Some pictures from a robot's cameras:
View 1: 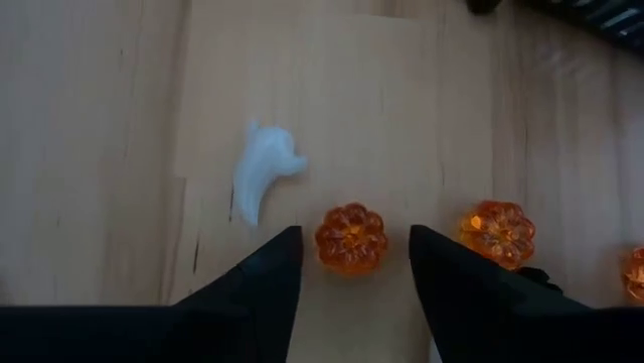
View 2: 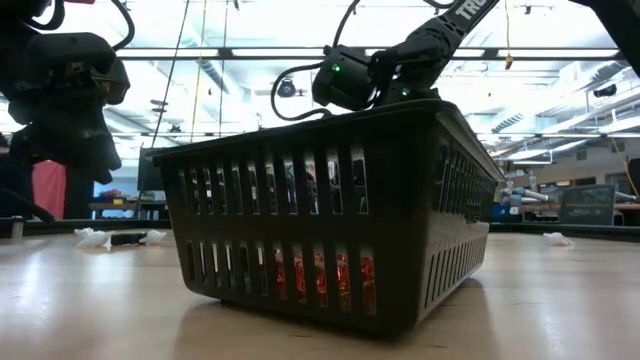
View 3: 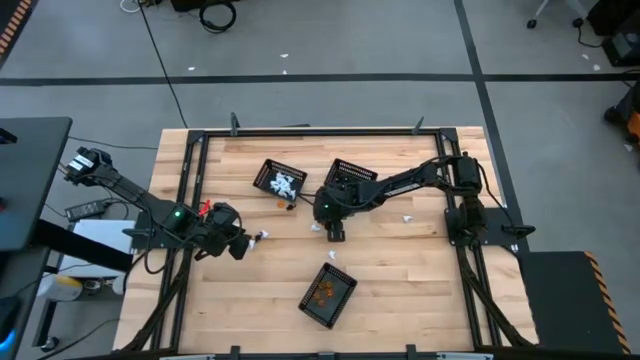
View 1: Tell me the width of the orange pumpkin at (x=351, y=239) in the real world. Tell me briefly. My estimate is 0.8 inches.
